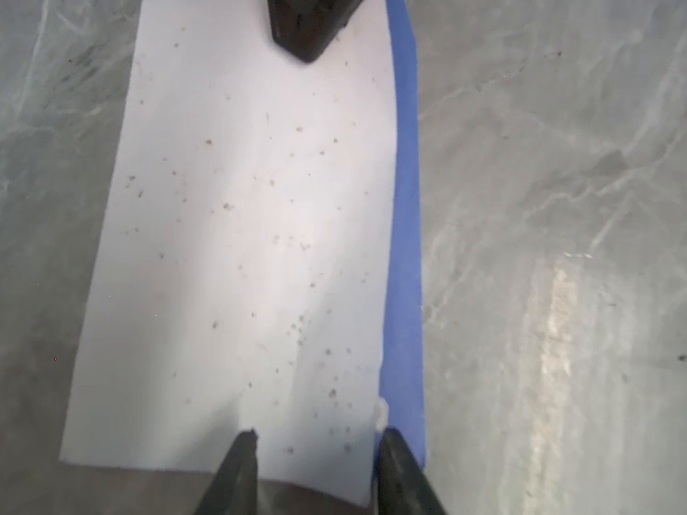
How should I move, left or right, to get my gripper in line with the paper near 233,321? That's left.
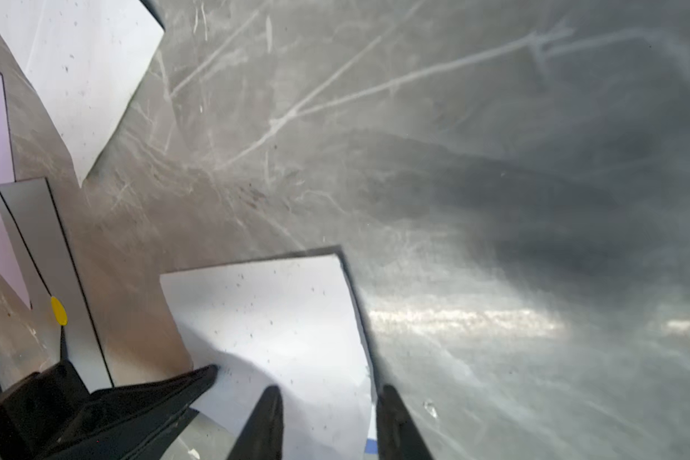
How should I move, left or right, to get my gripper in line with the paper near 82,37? That's left.
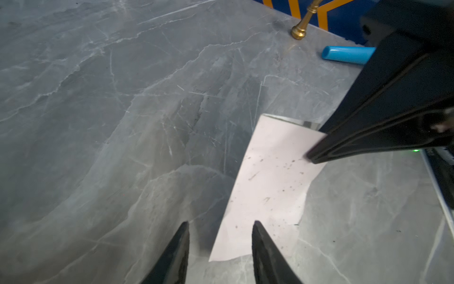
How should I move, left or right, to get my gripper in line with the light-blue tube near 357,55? That's right.
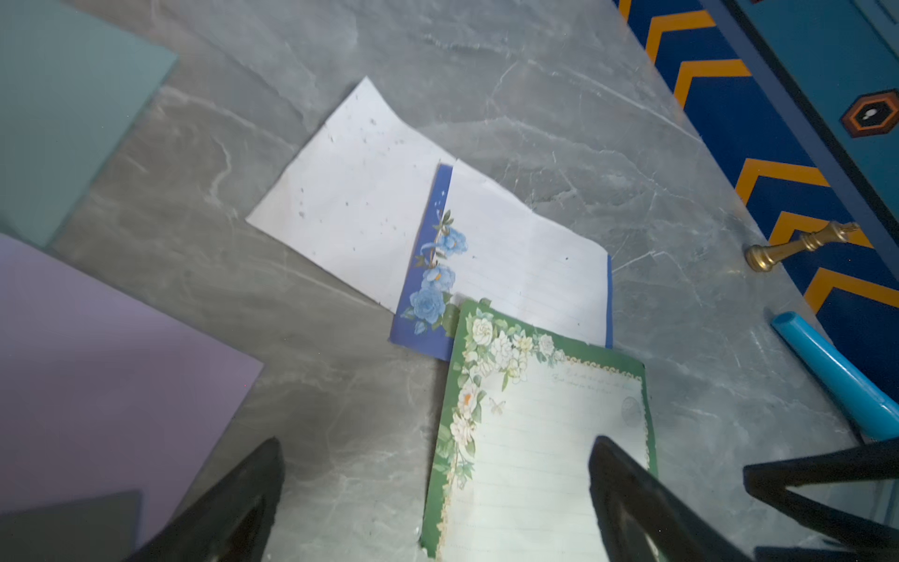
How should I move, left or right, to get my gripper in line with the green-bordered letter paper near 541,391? That's right.
